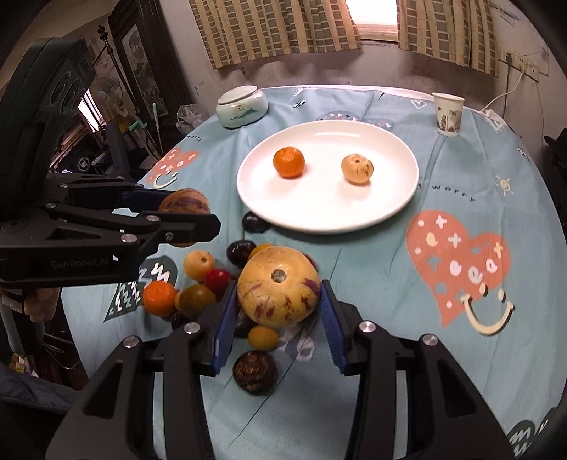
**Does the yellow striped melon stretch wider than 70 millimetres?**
No.

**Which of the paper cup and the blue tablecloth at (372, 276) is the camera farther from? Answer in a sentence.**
Of the two, the paper cup and the blue tablecloth, the farther is the paper cup.

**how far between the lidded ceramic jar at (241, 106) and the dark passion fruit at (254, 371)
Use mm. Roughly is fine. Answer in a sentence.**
The real-world distance between the lidded ceramic jar and the dark passion fruit at (254, 371) is approximately 516 millimetres.

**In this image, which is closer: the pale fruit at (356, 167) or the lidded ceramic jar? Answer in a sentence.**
Between the lidded ceramic jar and the pale fruit at (356, 167), the nearer to the camera turns out to be the pale fruit.

